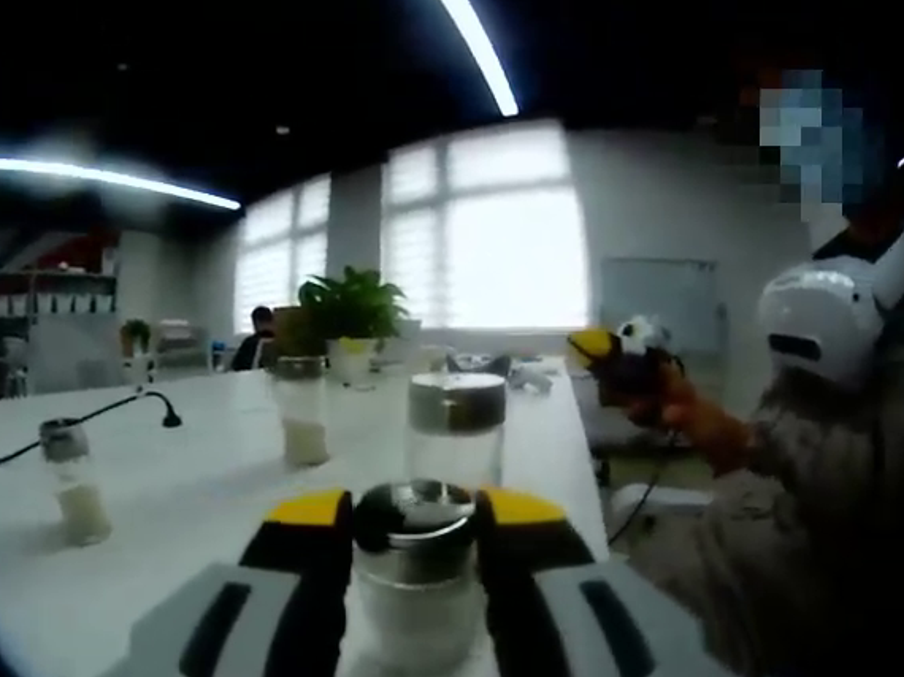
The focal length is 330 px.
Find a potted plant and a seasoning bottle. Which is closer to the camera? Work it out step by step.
Potted plant: pixel (352, 311), depth ≈ 103.5 cm
Seasoning bottle: pixel (300, 386), depth ≈ 34.7 cm
Comparison: 34.7 < 103.5
Closer: seasoning bottle
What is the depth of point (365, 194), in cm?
297.7
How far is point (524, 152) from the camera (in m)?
2.30
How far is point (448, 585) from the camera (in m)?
0.09
